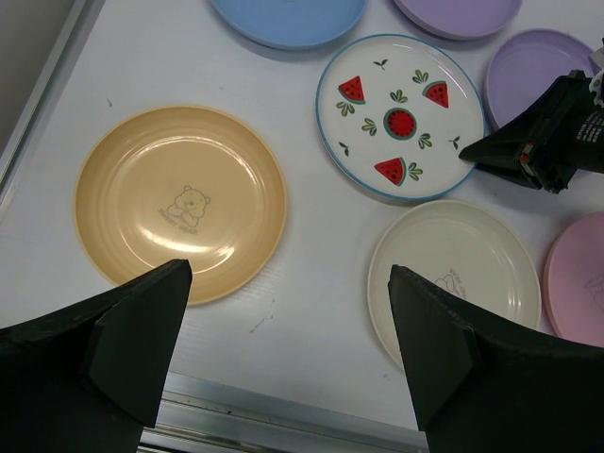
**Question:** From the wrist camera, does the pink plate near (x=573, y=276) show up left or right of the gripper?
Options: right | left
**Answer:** right

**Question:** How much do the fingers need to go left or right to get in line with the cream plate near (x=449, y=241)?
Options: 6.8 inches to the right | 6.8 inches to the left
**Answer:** 6.8 inches to the right

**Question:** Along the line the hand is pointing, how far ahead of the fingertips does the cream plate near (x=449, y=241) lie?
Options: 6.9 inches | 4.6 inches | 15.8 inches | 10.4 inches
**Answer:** 6.9 inches

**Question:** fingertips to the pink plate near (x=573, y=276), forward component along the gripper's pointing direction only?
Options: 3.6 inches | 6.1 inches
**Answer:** 6.1 inches

